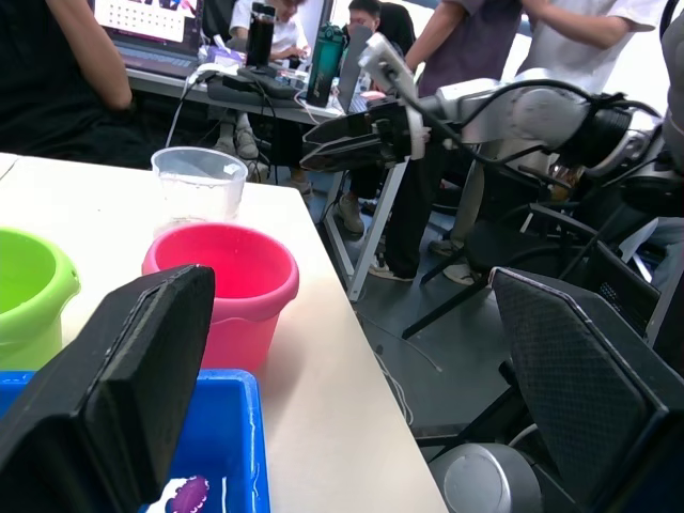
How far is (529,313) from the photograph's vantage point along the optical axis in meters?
0.083

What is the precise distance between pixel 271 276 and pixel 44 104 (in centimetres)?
84.4

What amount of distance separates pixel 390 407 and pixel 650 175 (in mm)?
295

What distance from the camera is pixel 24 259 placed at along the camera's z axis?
0.266 m

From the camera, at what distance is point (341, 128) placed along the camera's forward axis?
1.278 feet

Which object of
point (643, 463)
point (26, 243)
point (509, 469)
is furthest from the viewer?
point (509, 469)

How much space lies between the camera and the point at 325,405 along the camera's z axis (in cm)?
34.0

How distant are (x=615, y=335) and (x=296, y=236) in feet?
1.725

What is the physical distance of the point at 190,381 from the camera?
81mm

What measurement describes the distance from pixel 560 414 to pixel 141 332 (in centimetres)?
7.0

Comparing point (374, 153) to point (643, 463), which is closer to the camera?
point (643, 463)

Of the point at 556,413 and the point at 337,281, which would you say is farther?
the point at 337,281

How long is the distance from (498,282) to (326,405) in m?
0.272

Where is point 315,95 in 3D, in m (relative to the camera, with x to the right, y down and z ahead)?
(-0.065, -0.412, 1.074)

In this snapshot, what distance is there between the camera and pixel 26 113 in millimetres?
863

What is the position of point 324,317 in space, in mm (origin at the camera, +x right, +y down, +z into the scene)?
(-17, 64, 433)

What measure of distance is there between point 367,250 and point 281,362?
1020mm

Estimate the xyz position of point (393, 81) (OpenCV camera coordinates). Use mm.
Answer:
(46, -151, 362)

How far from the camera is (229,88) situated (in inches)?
38.56

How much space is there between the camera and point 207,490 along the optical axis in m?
0.233

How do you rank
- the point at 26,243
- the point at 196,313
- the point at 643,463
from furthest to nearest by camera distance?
1. the point at 26,243
2. the point at 196,313
3. the point at 643,463

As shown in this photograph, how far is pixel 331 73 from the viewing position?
105.6 centimetres
